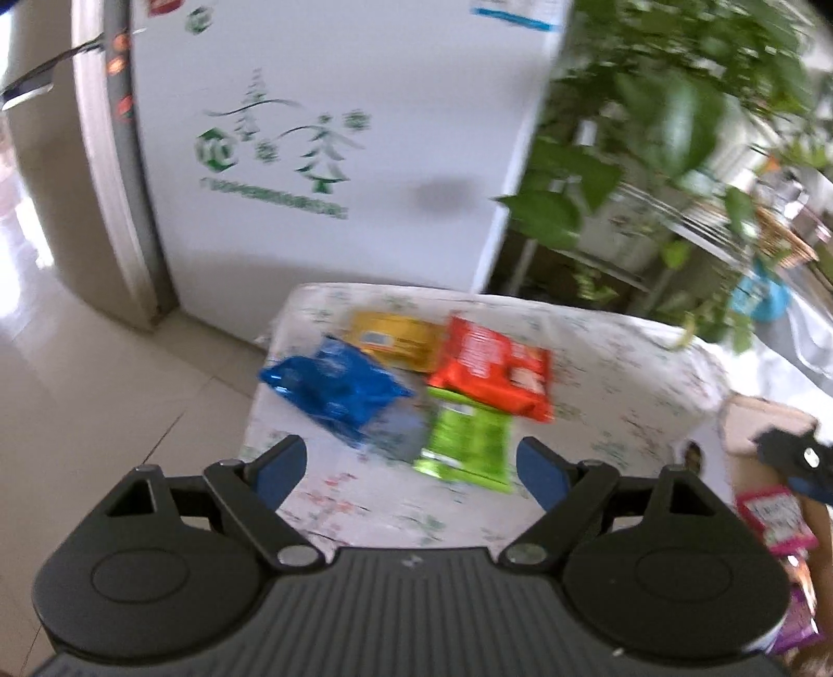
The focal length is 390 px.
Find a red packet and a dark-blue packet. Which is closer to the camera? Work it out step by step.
Red packet: pixel (501, 372), depth: about 30.5 cm
Dark-blue packet: pixel (339, 386), depth: about 24.3 cm
Compare the depths: 24.3 < 30.5
Answer: dark-blue packet
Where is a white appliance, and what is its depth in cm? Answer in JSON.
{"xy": [319, 139], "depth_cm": 33.2}
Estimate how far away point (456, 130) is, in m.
0.288
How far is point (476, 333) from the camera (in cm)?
33.2
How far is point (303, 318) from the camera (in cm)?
35.2
